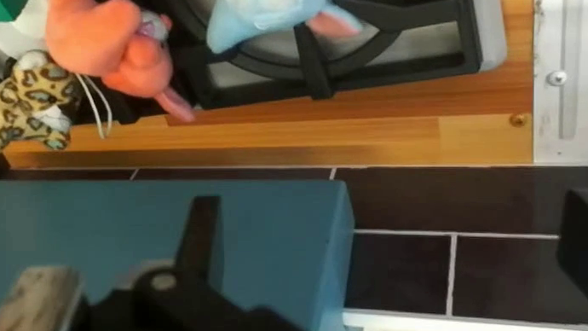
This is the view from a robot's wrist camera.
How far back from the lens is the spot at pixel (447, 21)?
Its depth is about 25.6 centimeters.
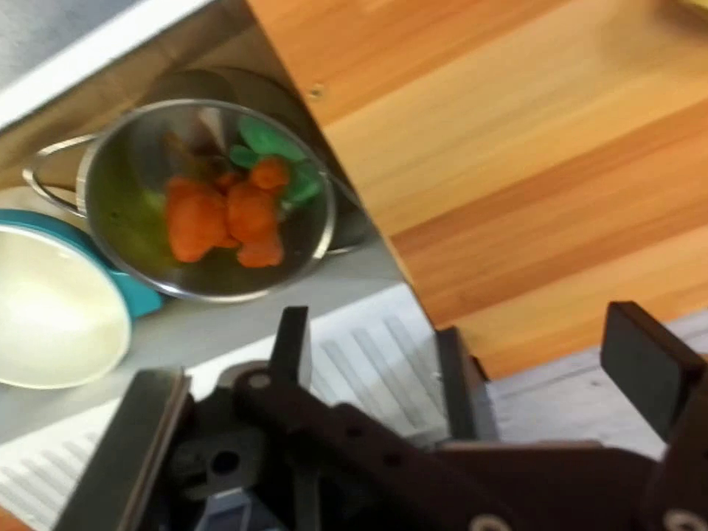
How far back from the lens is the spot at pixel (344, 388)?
Its depth is about 30.9 centimeters.
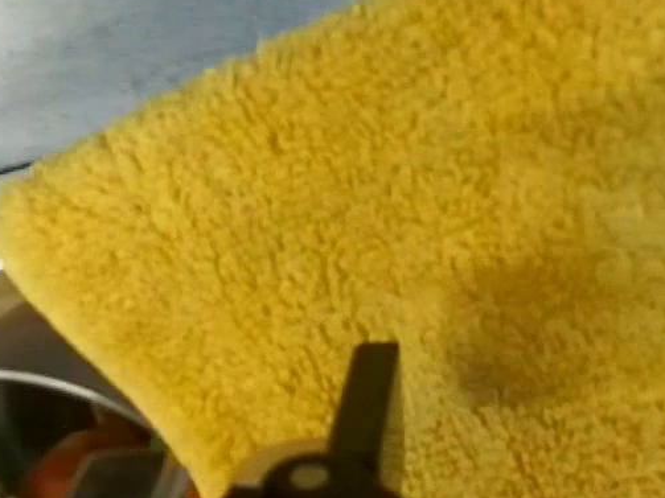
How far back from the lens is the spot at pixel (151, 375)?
Its depth is about 16.6 centimeters.
